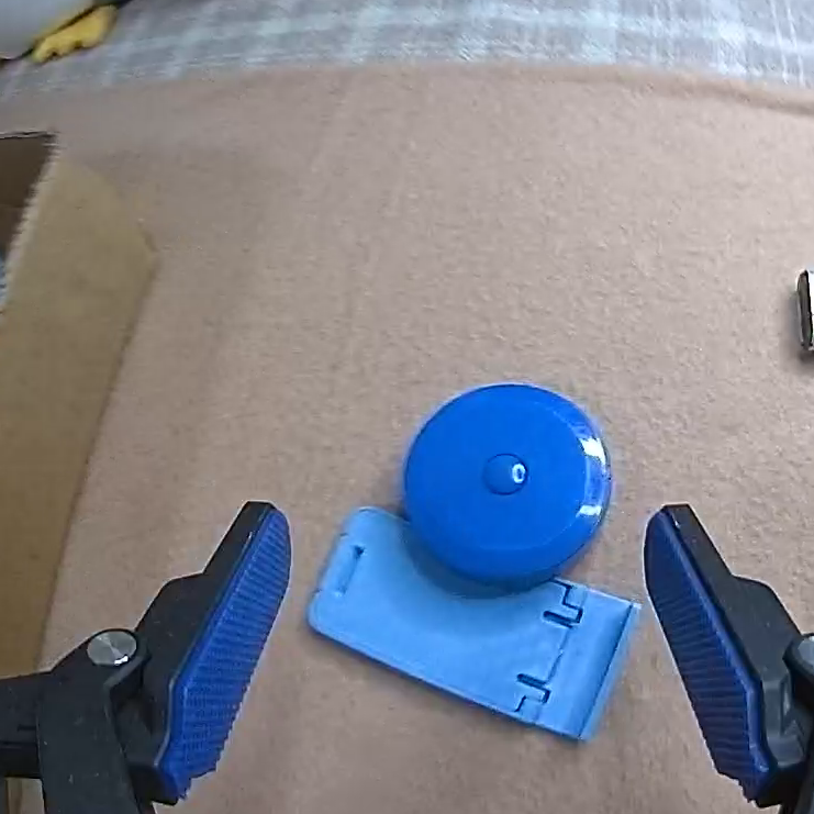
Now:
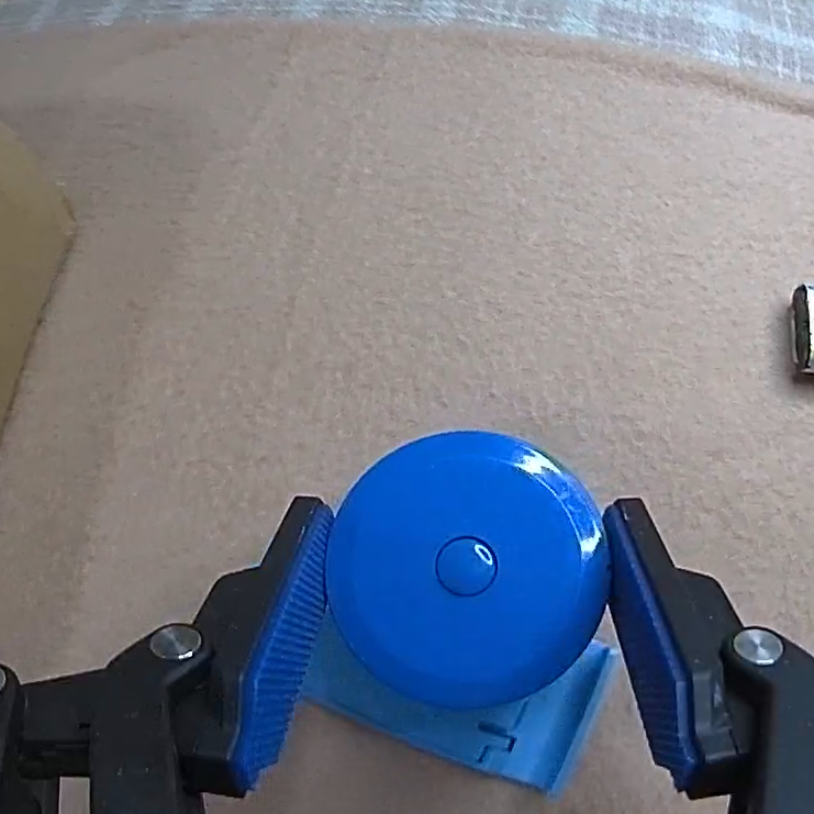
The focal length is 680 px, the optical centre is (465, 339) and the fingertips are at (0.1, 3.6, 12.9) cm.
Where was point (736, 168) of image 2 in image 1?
[743, 169]
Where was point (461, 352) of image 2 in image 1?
[498, 348]
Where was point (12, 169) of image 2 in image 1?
[99, 208]
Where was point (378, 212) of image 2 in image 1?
[423, 231]
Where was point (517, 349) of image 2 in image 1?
[548, 343]
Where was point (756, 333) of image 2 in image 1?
[764, 317]
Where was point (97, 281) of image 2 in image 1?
[178, 302]
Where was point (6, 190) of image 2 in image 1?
[94, 226]
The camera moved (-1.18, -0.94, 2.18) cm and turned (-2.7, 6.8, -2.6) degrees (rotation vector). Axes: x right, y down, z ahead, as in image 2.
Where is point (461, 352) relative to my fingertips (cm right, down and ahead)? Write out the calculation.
Same point in image 1: (498, 348)
Lens distortion: small
With the camera's turn undone = (498, 348) rotated by (2.7, -6.8, 2.6) degrees = (417, 316)
Shift in x = 417 - 461 = -44 px
Pixels from centre = 417 - 465 = -48 px
Depth = (focal length × move right - pixels from centre × move ahead) / shift = (680 × (-1.18) - (-48) × 2.18) / (-44) = (-802.4 - (-104.64)) / (-44) = -697.76 / (-44) = 15.9 cm
Right of the camera = (x - centre x) × depth / focal length = (461 - 465) × 15.9 / 680 = -0.1 cm
Down from the camera = (y - centre y) × depth / focal length = (352 - 339) × 15.9 / 680 = 0.3 cm
From the fingertips = (right, down, depth) - fingertips = (-0.1, 0.3, 15.9) - (0.1, 3.6, 12.9) = (-0.2, -3.3, 3.0) cm
Between the fingers? no
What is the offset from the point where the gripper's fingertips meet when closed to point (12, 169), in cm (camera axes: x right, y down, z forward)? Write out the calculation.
Same point in image 1: (99, 208)
Lens distortion: too large to triangulate
Depth ≈ 14.7 cm
Right of the camera ≈ -12.0 cm
Down from the camera ≈ -4.5 cm
From the fingertips = (right, down, depth) - fingertips = (-12.0, -4.5, 14.7) - (0.1, 3.6, 12.9) = (-12.1, -8.1, 1.8) cm
Between the fingers? no
